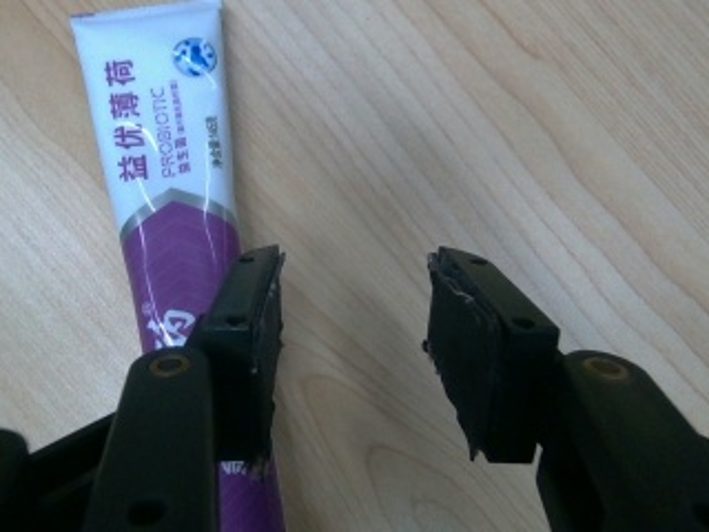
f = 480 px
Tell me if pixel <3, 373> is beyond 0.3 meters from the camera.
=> no
